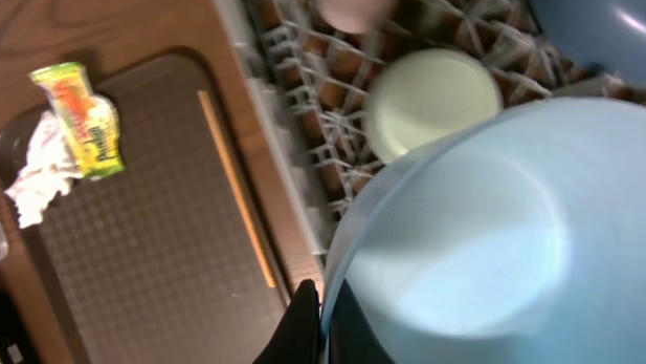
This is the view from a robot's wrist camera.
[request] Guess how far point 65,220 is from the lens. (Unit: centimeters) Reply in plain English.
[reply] Depth: 42.0 centimeters.
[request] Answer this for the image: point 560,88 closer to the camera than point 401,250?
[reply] no
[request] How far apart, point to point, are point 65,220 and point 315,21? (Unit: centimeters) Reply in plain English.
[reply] That's roughly 39.2 centimeters.
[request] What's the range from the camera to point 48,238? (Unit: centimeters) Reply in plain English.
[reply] 42.4 centimeters.
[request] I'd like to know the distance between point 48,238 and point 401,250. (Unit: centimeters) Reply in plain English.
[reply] approx 48.5 centimeters
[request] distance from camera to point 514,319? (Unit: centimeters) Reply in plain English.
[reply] Maybe 13.7 centimeters.
